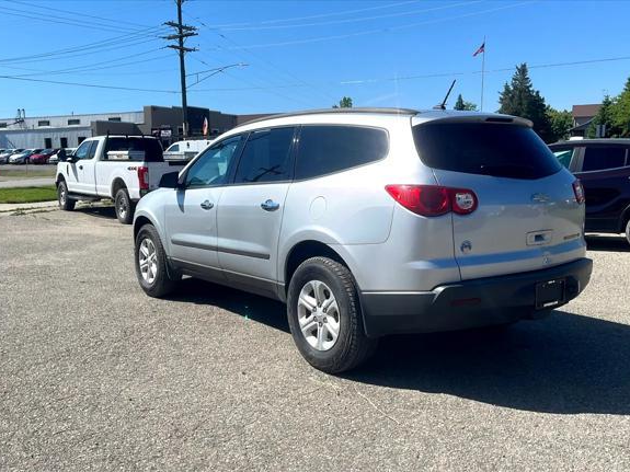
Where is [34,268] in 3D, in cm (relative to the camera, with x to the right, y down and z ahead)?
(-391, 46, 857)

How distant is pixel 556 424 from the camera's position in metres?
3.59

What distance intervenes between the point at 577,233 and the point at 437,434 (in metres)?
2.06

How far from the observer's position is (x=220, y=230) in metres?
5.50

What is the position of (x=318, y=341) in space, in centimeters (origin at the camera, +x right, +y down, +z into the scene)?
(2, 77, 448)

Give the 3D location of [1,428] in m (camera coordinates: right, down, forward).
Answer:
(-1.85, 1.14, 3.62)

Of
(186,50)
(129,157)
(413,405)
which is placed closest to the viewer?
(413,405)

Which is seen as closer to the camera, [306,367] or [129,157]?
[306,367]

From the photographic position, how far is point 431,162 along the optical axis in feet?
13.1

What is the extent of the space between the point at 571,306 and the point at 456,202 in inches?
121

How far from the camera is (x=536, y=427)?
11.7ft

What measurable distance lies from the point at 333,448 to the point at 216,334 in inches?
91.3

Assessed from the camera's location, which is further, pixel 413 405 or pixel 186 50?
pixel 186 50

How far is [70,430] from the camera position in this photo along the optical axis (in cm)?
358

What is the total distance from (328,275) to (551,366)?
1.85 meters

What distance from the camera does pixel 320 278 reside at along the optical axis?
436 centimetres

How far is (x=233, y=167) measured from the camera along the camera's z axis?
555 centimetres

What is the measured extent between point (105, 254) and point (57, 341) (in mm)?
4739

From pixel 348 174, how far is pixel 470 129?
0.91 meters

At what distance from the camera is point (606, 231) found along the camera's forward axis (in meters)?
9.59

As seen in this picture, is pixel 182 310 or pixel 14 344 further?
pixel 182 310

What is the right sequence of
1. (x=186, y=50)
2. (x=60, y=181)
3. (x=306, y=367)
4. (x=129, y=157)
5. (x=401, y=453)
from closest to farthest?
(x=401, y=453) < (x=306, y=367) < (x=129, y=157) < (x=60, y=181) < (x=186, y=50)

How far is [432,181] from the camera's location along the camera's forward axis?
3.87 meters
